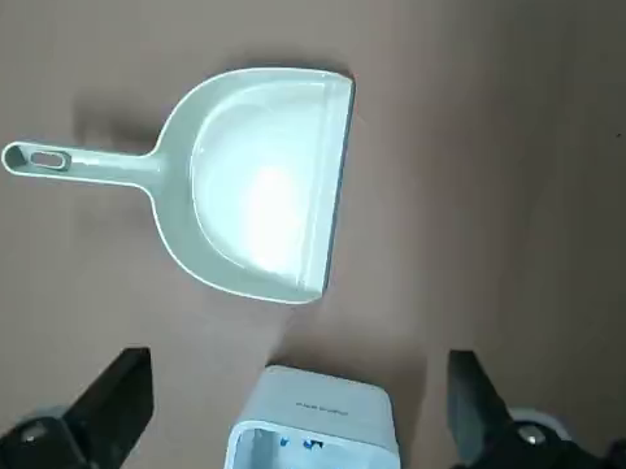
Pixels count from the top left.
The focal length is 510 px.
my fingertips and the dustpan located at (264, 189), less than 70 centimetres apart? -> Yes
